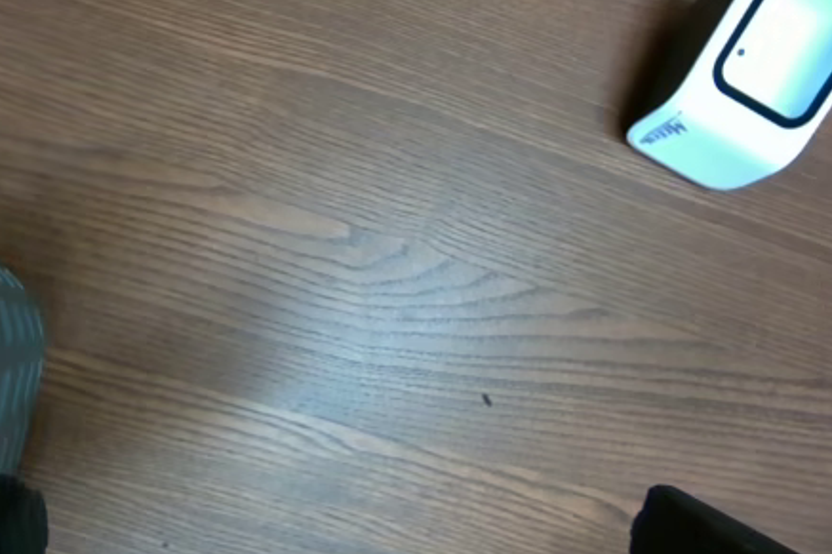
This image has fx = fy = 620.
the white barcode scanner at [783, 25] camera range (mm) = 356
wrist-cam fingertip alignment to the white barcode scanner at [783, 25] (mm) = 263 right and 56 up
